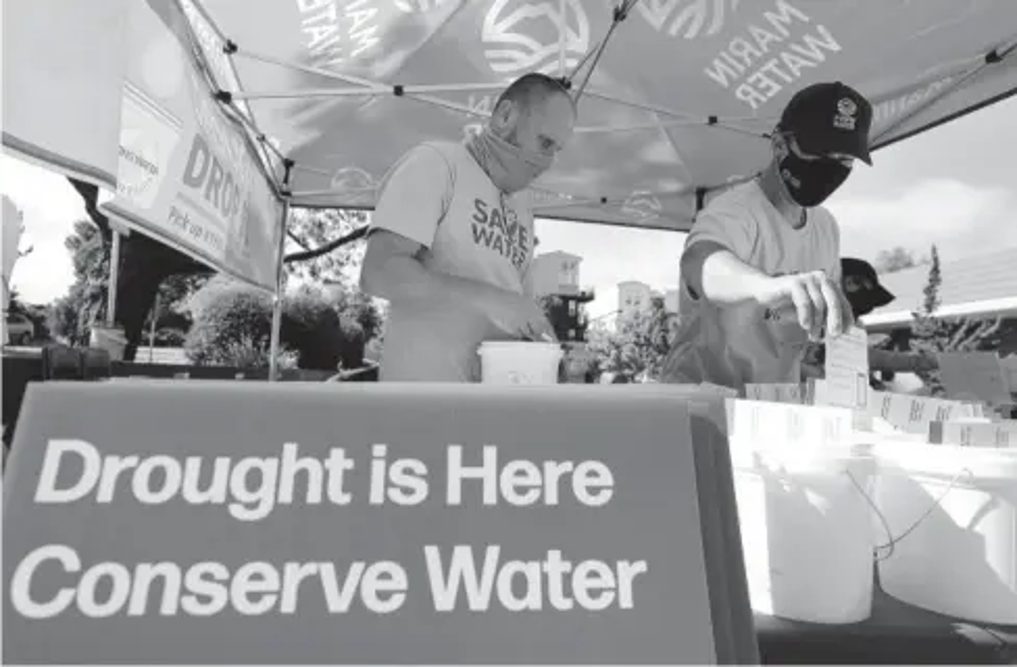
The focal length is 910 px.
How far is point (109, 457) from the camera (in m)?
1.178
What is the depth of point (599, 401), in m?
1.247
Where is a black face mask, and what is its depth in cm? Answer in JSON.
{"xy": [811, 178], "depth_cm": 242.3}
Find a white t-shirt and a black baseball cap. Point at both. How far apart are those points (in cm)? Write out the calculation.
White t-shirt: pixel (451, 249), depth ≈ 244.2 cm
Black baseball cap: pixel (830, 119), depth ≈ 232.2 cm
Offset in the image plane ≈ 102.1 cm
Depth offset = 244.2 − 232.2 = 12.0 cm
Straight-line distance = √(offset in the image plane² + depth offset²) = √(102.1² + 12.0²) = 102.8 cm
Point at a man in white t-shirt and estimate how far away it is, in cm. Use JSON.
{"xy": [772, 253], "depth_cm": 251.6}
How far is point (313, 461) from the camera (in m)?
1.198
